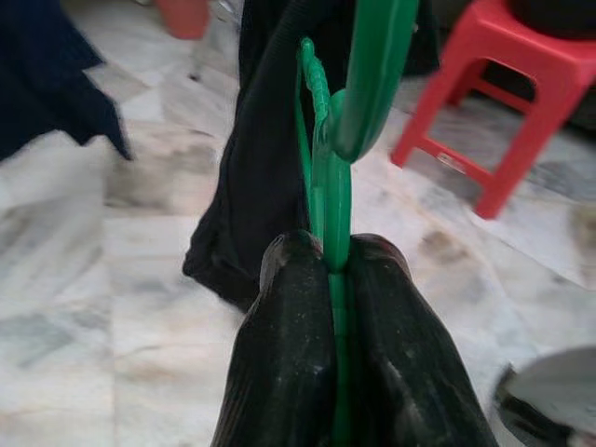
farther from camera (the spot at (x=372, y=316) vs the spot at (x=502, y=300))	spot at (x=502, y=300)
range to the spot at (x=147, y=195) (cm)	100.2
the spot at (x=530, y=318)–the spot at (x=502, y=300) distance (cm)	7.1
the spot at (x=570, y=179) distance from viewpoint (cm)	111.7
the spot at (x=562, y=219) range from camera (cm)	104.1
closest between the spot at (x=417, y=185) and the spot at (x=530, y=318)	spot at (x=530, y=318)
